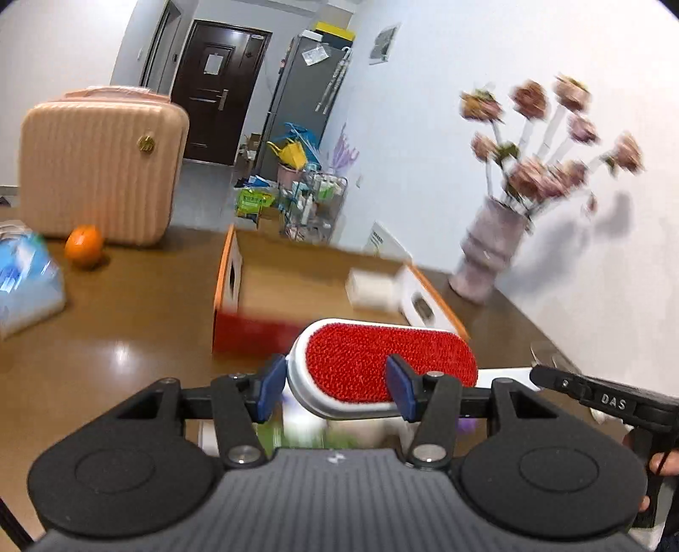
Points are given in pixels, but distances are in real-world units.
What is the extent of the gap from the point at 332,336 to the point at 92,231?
1.377ft

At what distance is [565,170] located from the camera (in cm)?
47.5

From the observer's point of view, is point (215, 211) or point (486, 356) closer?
point (486, 356)

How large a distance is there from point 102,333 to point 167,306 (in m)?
0.10

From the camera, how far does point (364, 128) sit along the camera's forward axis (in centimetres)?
196.1

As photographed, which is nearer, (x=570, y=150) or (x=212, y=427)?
(x=212, y=427)

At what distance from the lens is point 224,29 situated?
10.157 feet

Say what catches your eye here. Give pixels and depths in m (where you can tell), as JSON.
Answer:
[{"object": "open red cardboard box", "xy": [254, 331], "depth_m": 0.317}, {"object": "blue tissue pack", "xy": [25, 280]}, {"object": "pink suitcase", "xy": [102, 166], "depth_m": 0.350}]

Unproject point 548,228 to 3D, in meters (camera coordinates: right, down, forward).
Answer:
(0.575, -0.152, 0.720)

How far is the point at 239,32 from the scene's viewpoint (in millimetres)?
3182

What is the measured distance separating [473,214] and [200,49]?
437.4cm

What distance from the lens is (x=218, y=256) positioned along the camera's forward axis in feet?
1.70

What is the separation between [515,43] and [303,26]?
3.90 meters

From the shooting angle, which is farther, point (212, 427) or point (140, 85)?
point (140, 85)

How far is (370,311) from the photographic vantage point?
0.52m

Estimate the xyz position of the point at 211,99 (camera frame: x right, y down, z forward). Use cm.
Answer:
(-178.4, -257.8, 364.9)

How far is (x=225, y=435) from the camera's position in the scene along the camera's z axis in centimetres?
6.6

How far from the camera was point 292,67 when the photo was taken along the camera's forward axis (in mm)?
2370
